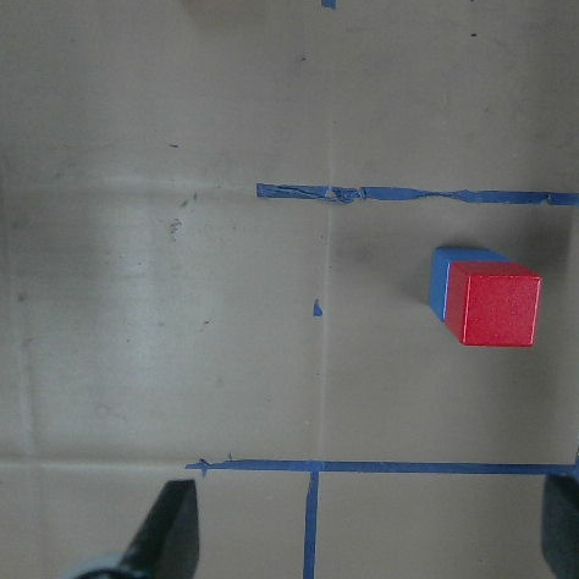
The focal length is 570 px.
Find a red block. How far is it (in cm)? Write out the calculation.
Location: (491, 294)
Edge pixels: (447, 301), (537, 305)
Span in pixels = sqrt((537 - 447)^2 + (305 - 301)^2) = 90 px
Real span ≈ 6.0 cm
Distance from the camera = focal length * real span / span in pixels = 570 * 6.0 / 90 = 38.0 cm
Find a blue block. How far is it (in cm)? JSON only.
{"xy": [446, 255], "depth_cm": 43.1}
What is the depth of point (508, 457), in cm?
50.3
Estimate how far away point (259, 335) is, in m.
0.472
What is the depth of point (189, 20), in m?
0.415
